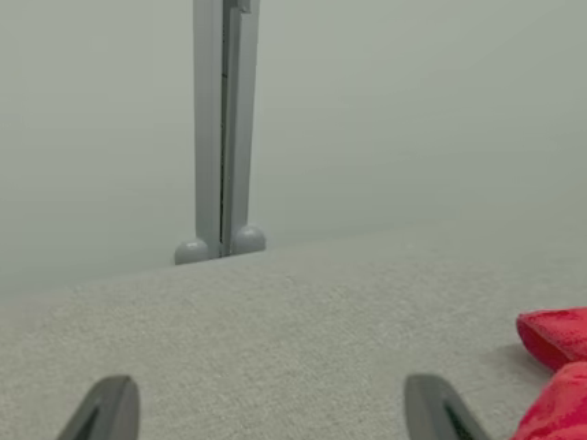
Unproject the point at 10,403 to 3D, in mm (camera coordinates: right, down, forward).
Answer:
(-129, 83, 295)

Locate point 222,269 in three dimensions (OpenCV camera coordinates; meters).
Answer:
(-0.046, 0.033, 0.447)

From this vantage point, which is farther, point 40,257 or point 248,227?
point 248,227

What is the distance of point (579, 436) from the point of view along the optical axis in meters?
0.213

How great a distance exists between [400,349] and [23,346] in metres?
0.197

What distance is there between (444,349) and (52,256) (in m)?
0.471

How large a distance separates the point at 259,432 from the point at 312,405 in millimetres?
31

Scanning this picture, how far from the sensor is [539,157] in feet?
3.113

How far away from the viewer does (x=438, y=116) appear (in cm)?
85.0

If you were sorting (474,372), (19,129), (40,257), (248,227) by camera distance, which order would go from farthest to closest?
1. (248,227)
2. (40,257)
3. (19,129)
4. (474,372)

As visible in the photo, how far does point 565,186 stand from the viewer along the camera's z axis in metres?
0.991

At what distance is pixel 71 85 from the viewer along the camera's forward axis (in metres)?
0.638

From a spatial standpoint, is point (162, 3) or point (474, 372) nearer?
point (474, 372)

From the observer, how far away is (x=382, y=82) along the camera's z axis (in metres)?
0.796

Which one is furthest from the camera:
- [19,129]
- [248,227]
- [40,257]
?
[248,227]

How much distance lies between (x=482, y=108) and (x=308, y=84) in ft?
0.807

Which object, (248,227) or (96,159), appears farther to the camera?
(248,227)

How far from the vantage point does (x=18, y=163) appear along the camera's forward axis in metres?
0.641

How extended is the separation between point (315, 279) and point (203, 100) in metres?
0.333

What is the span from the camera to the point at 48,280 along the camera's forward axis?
695mm

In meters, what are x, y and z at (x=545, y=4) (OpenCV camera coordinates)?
(0.295, -0.248, 0.845)

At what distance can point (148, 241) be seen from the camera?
733 millimetres

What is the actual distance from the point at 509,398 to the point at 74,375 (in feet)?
0.691
